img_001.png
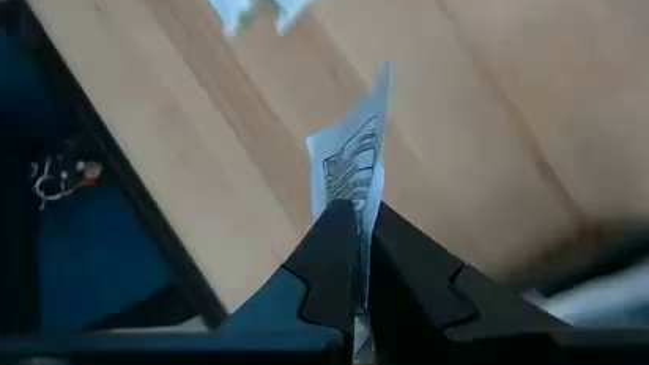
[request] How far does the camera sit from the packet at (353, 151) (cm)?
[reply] 12 centimeters or so.
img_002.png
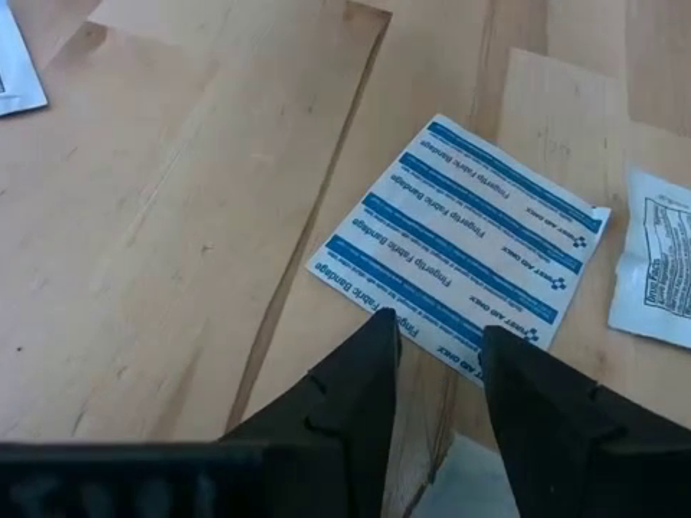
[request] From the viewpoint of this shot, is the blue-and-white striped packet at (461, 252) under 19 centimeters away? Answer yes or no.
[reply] yes
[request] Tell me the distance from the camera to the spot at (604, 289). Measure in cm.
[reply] 13 centimeters or so.
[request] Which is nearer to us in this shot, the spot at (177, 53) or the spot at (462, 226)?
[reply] The spot at (462, 226) is nearer.
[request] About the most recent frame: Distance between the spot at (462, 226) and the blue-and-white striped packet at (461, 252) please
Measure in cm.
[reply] It comes to 1 centimeter.
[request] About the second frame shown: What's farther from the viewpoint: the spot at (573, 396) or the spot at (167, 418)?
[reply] I'd go with the spot at (167, 418).
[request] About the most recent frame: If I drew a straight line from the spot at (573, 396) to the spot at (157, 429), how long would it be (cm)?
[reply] That's roughly 9 centimeters.
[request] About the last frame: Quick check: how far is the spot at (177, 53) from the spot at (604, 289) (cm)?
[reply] It comes to 16 centimeters.
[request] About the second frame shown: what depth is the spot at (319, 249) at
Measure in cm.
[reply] The spot at (319, 249) sits about 13 centimeters away.
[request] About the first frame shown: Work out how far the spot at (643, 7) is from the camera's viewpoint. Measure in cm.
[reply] It's 16 centimeters away.
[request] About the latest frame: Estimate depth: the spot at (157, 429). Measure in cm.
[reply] 11 centimeters from the camera.
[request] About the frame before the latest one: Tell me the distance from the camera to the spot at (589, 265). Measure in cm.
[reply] Maybe 19 centimeters.
